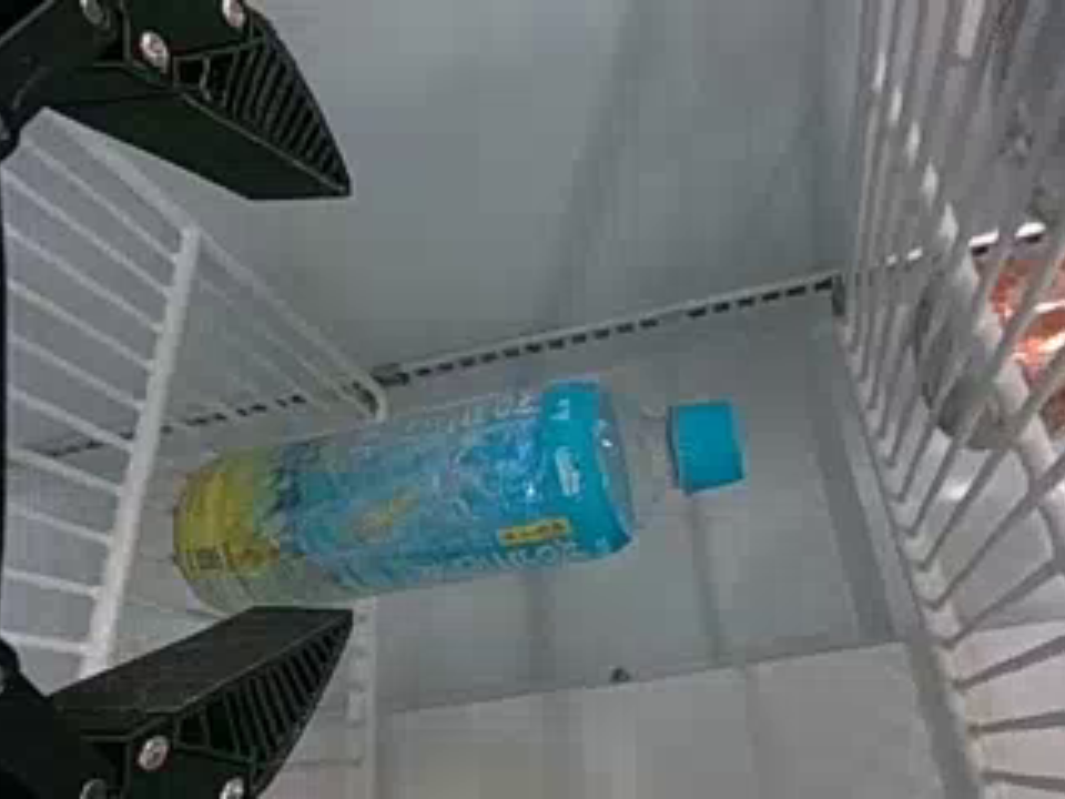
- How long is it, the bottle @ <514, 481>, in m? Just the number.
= 0.205
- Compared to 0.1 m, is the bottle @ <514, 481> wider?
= No
